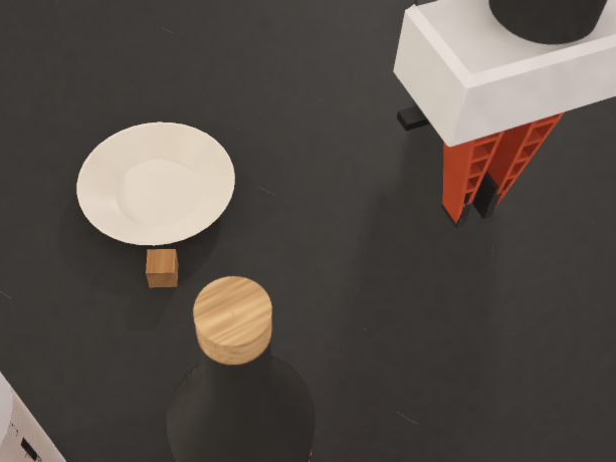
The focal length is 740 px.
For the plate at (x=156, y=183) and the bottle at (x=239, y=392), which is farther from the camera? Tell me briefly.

It would be the plate.

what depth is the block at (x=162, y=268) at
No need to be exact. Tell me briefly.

About 61 cm from the camera.

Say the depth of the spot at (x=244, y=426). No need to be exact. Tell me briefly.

33 cm.

